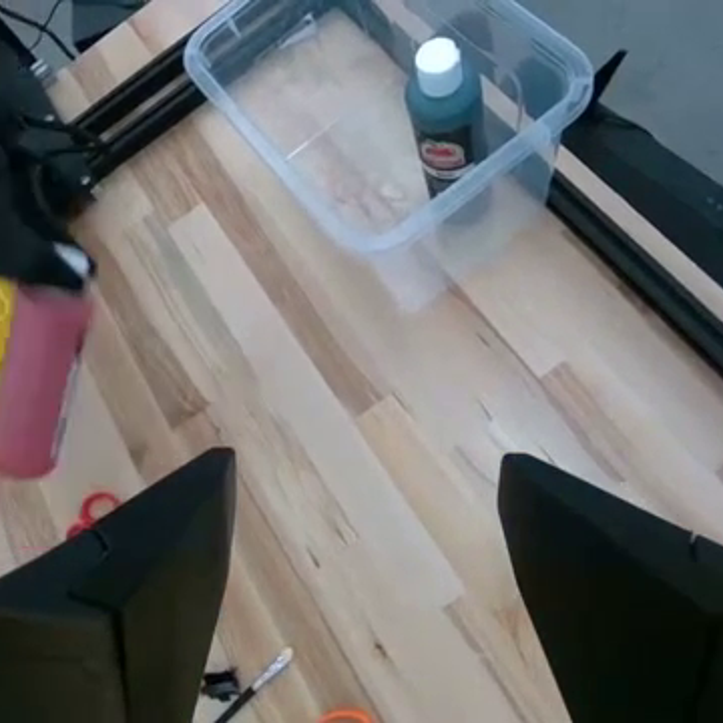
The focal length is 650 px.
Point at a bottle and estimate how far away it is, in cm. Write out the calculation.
Pixel: (51, 310)
Edge pixels: (2, 377), (73, 390)
Span in pixels = √((73 − 2)² + (390 − 377)²) = 72 px
Physical span ≈ 4.4 cm
Depth = focal length × physical span / span in pixels = 650 × 4.4 / 72 = 39.7 cm
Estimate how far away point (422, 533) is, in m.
0.47
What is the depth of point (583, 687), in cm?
8.1
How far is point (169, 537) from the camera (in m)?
0.07
